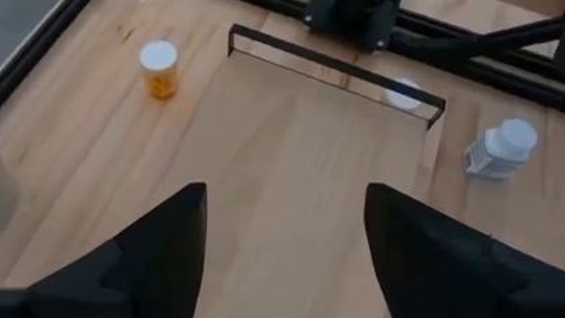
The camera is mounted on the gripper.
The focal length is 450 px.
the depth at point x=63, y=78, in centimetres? 55.9 centimetres.
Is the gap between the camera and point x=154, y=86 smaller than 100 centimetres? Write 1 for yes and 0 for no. 1
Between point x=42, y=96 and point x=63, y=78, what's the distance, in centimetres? I get 3.6 centimetres.
